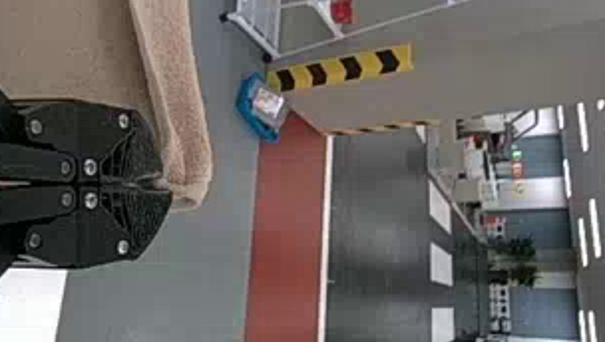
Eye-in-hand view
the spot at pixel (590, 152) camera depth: 29.1 feet.
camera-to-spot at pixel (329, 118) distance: 8.9 feet.
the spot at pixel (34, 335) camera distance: 1.3 feet.
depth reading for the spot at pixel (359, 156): 12.3 feet.
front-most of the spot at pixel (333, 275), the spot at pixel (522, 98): The spot at pixel (522, 98).
